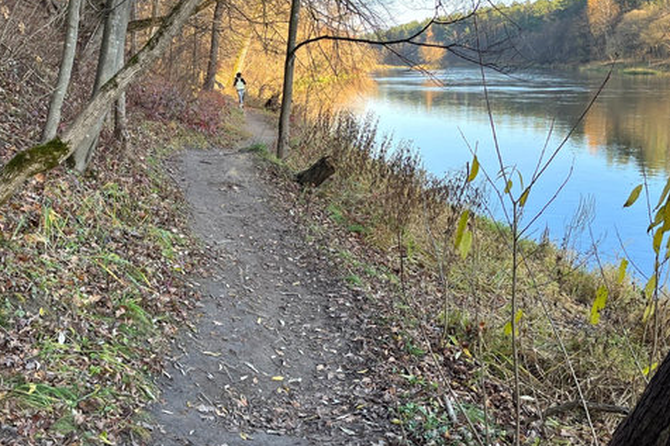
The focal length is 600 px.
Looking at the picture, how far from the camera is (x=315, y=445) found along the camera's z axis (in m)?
4.15

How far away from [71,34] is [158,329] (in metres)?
3.54

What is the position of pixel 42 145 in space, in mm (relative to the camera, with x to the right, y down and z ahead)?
(-2251, -603, 4720)

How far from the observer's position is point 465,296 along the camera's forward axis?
24.4ft

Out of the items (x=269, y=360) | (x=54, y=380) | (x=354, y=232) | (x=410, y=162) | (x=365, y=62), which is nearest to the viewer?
(x=54, y=380)

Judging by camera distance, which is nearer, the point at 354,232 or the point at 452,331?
the point at 452,331

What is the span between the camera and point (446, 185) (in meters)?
11.3

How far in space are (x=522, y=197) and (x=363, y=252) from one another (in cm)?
623

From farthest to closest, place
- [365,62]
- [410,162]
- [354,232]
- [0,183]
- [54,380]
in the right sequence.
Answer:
[365,62]
[410,162]
[354,232]
[0,183]
[54,380]

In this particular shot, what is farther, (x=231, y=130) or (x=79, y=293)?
(x=231, y=130)

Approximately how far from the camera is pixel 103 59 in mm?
7044

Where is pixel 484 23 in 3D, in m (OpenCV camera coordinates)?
(1.68, -2.23, 6.52)

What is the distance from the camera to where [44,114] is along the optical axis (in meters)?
8.01

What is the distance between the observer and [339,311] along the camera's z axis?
640cm

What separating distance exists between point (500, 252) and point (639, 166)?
28.5 ft

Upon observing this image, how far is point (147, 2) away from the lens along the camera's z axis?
2006cm

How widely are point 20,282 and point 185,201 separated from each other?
4292 mm

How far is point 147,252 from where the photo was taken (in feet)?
20.2

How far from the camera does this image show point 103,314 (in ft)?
15.8

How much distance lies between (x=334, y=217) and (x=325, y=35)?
3804mm

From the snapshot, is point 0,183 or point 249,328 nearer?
point 0,183

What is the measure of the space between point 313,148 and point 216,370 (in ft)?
33.0

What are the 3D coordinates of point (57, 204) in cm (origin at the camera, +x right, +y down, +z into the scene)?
(-257, -18, 570)
